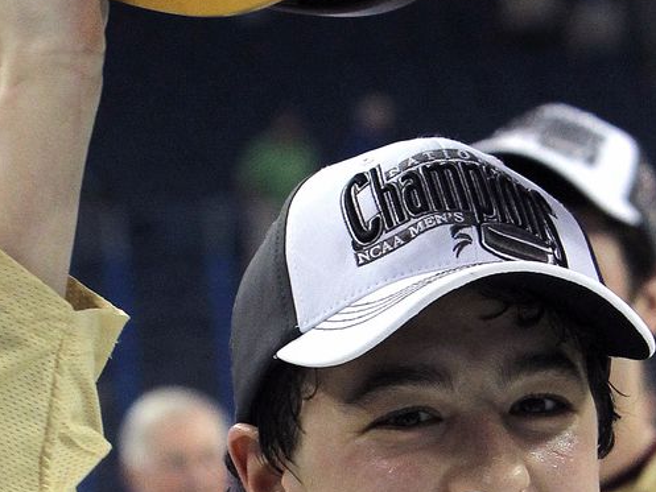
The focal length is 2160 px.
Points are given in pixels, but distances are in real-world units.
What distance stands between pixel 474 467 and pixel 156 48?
13.7 metres

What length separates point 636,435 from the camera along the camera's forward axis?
3.02 m

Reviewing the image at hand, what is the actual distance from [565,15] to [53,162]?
1356cm

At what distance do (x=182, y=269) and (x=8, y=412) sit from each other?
920cm

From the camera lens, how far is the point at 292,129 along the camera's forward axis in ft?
39.5

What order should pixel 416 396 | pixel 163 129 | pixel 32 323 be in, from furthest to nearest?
pixel 163 129 > pixel 416 396 > pixel 32 323

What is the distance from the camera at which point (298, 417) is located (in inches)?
66.2

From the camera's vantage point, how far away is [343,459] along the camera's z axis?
1.62 meters

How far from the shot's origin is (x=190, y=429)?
5.57 metres

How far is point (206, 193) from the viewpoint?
45.3ft

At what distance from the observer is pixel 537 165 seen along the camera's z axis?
3106 mm

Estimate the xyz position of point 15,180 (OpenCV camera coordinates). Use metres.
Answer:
(-0.19, -0.04, 1.32)

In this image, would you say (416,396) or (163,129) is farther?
(163,129)

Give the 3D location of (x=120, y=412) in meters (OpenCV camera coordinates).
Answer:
(-0.87, 0.70, 9.19)

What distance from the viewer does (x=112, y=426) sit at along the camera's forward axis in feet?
30.3

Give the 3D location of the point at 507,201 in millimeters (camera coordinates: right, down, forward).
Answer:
(141, -35, 1703)

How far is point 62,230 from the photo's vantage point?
4.38ft

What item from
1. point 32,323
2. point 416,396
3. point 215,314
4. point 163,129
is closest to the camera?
point 32,323

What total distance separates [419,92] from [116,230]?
470cm

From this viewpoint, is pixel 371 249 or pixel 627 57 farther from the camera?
pixel 627 57

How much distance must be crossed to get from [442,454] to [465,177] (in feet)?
0.77

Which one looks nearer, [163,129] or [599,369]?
[599,369]

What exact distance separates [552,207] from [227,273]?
25.9ft
